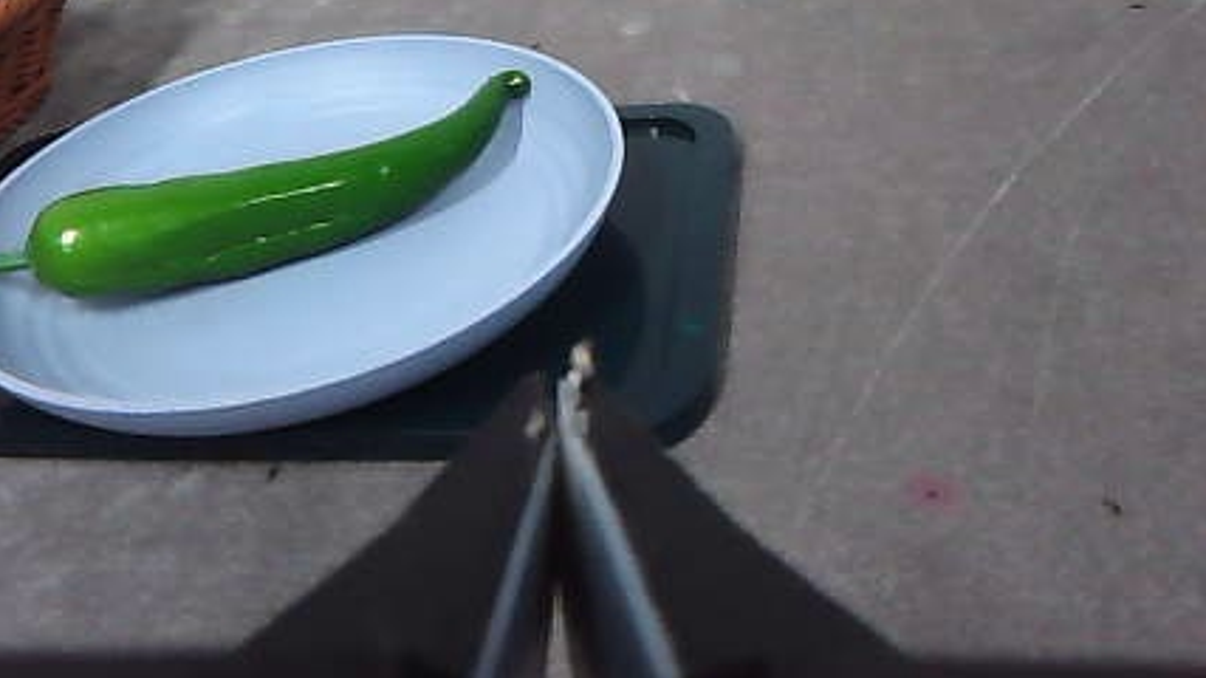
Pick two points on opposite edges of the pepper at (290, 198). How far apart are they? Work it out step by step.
Actual span ≈ 13.8 cm
Endpoints: (34, 271), (485, 143)
Span in the image = √((485 - 34)² + (271 - 143)²) = 469 px
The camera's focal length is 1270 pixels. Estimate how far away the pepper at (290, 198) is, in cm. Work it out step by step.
Depth = focal length × actual span / span in the image = 1270 × 13.8 / 469 = 37.4 cm
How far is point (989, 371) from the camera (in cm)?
31.3
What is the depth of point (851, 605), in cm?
26.2
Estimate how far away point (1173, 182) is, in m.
0.367
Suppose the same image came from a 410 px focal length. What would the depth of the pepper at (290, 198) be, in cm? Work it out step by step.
Depth = focal length × actual span / span in the image = 410 × 13.8 / 469 = 12.1 cm
